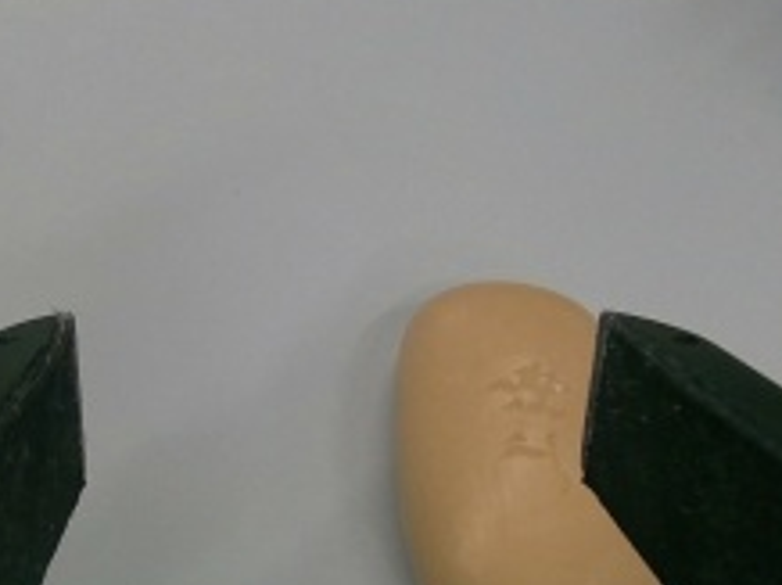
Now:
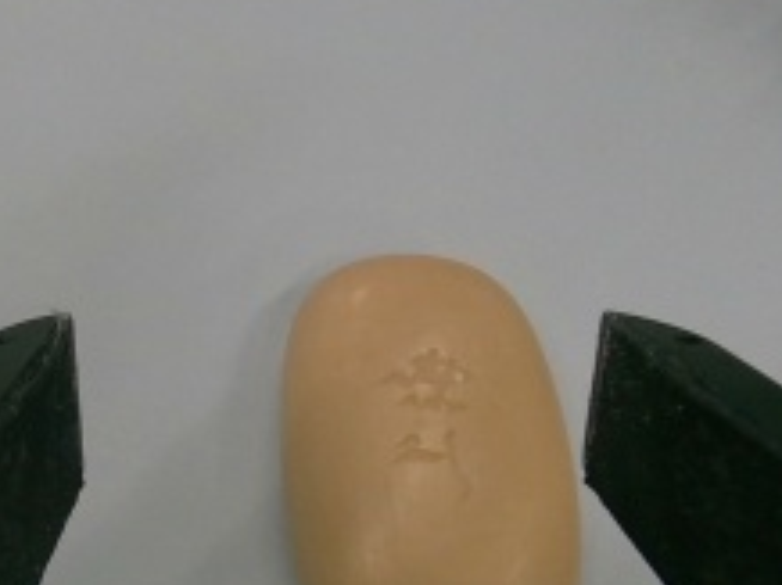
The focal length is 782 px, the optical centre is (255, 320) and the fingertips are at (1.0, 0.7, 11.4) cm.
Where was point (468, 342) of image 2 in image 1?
[565, 359]
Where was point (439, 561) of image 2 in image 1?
[542, 543]
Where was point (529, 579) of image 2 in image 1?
[623, 563]
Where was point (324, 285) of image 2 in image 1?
[432, 304]
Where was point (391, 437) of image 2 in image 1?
[498, 434]
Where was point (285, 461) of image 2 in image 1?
[396, 451]
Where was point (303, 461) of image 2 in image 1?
[414, 452]
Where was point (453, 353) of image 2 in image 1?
[553, 367]
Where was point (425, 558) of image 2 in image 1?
[529, 539]
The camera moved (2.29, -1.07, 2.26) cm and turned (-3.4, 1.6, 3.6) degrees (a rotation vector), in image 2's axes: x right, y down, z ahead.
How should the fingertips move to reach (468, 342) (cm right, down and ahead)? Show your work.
Match in image 1: (565, 359)
Lens distortion: small
Corrected for the turn = (565, 359) rotated by (3.4, -1.6, -3.6) degrees = (540, 294)
Disparity in x = 540 - 468 = 72 px
Pixels from centre = 540 - 255 = 285 px
Depth = (focal length · move right - pixels from centre · move ahead) / disparity = (782 · 2.29 - 285 · 2.26) / 72 = (1790.78 - 644.1) / 72 = 1146.68 / 72 = 15.9 cm
Right of the camera = (x - centre x) · depth / focal length = (468 - 255) · 15.9 / 782 = 4.3 cm
Down from the camera = (y - centre y) · depth / focal length = (342 - 320) · 15.9 / 782 = 0.4 cm
From the fingertips = (right, down, depth) - fingertips = (4.3, 0.4, 15.9) - (1.0, 0.7, 11.4) = (3.3, -0.3, 4.5) cm
Would the fingertips close on that exact spot? no
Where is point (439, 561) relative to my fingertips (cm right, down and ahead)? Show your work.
Match in image 1: (542, 543)
Lens distortion: small
Corrected for the turn = (542, 543) rotated by (3.4, -1.6, -3.6) degrees = (525, 474)
Disparity in y = 474 - 561 = -87 px
Pixels from centre = 474 - 320 = 154 px
Depth = (focal length · move down - pixels from centre · move ahead) / disparity = (782 · (-1.07) - 154 · 2.26) / (-87) = (-836.74 - 348.04) / (-87) = -1184.78 / (-87) = 13.6 cm
Right of the camera = (x - centre x) · depth / focal length = (439 - 255) · 13.6 / 782 = 3.2 cm
Down from the camera = (y - centre y) · depth / focal length = (561 - 320) · 13.6 / 782 = 4.2 cm
From the fingertips = (right, down, depth) - fingertips = (3.2, 4.2, 13.6) - (1.0, 0.7, 11.4) = (2.2, 3.5, 2.2) cm
Would the fingertips close on that exact spot? no
